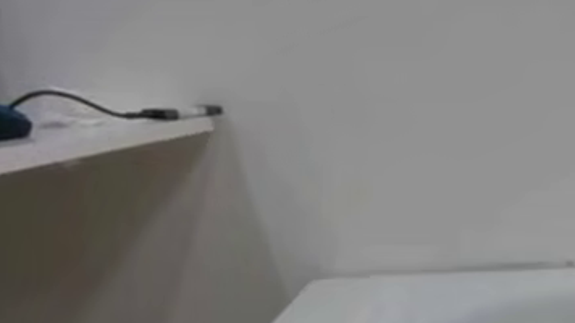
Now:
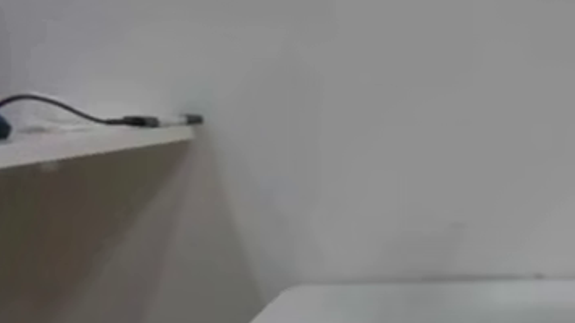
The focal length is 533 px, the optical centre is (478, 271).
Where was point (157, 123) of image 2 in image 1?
[176, 115]
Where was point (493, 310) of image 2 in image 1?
[524, 302]
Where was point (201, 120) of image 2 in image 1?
[220, 111]
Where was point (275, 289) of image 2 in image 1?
[299, 283]
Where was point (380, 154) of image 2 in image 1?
[403, 142]
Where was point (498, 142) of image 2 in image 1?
[525, 128]
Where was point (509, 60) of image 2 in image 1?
[536, 41]
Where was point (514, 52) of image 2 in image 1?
[541, 33]
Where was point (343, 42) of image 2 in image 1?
[363, 27]
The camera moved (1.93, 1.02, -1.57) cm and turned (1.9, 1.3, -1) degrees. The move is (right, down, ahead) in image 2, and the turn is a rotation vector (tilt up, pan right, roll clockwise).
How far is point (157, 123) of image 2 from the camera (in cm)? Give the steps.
Match in image 1: (176, 115)
Lens distortion: small
With the camera's turn undone = (176, 115) rotated by (-1.9, -1.3, 1) degrees = (165, 127)
Shift in x = 165 - 157 = 8 px, too small to triangulate
Estimated depth ≈ 60.1 cm
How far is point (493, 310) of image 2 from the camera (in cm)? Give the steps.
Match in image 1: (524, 302)
Lens distortion: small
With the camera's turn undone = (524, 302) rotated by (-1.9, -1.3, 1) degrees = (511, 320)
Shift in x = 511 - 493 = 18 px
Pixels from centre = 511 - 478 = 33 px
Depth = (focal length * move right - pixels from centre * move ahead) / shift = (533 * 1.93 - 33 * (-1.57)) / 18 = (1028.69 - (-51.81)) / 18 = 1080.5 / 18 = 60.0 cm
